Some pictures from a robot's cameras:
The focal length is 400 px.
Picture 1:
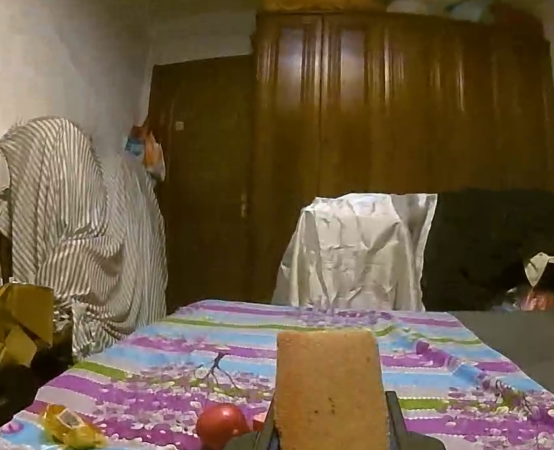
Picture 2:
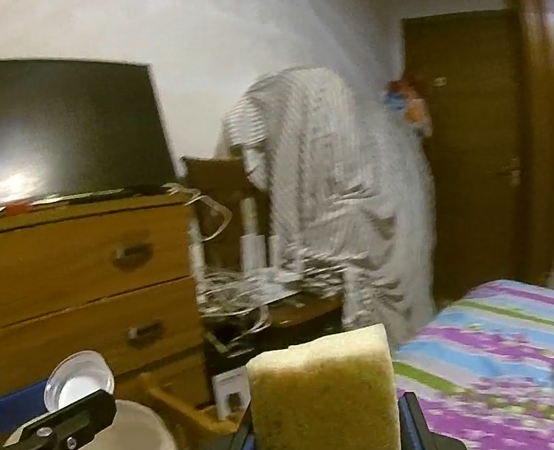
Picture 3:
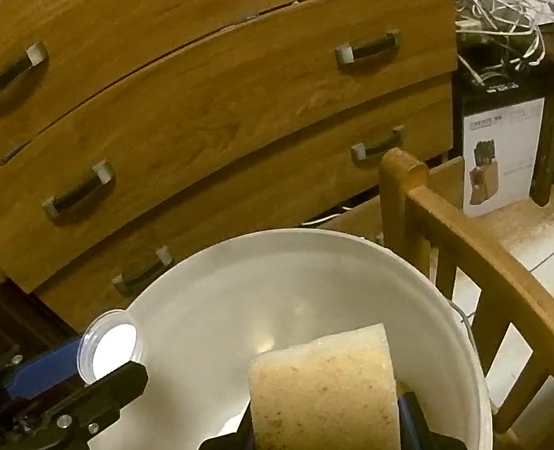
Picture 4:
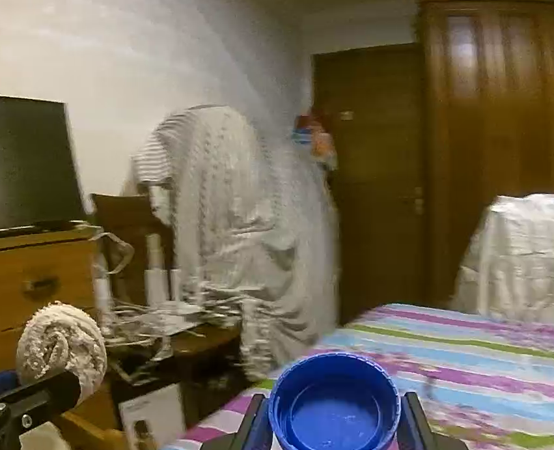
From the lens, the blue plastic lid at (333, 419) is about 0.11 metres away.
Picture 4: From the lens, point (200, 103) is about 2.03 metres away.
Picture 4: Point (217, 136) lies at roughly 1.64 metres from the camera.
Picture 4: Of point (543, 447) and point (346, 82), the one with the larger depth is point (346, 82).
